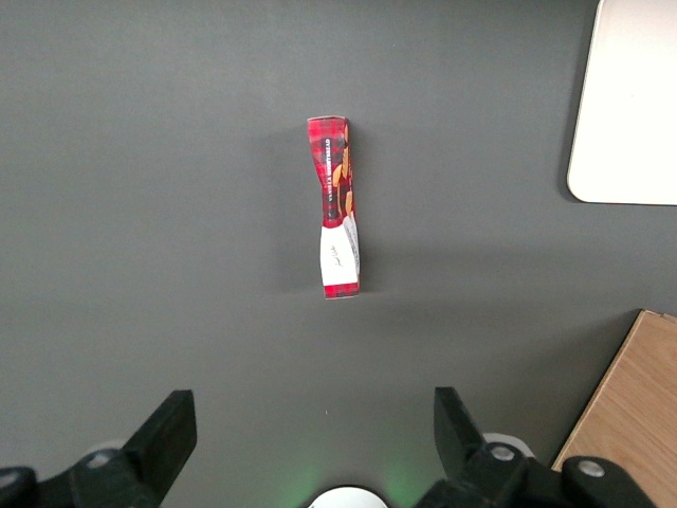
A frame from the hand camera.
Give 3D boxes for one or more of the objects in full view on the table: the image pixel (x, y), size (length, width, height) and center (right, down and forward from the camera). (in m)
red snack packet: [328, 137], [0.217, 0.046, 0.107], [-0.002, -0.055, 0.517] m

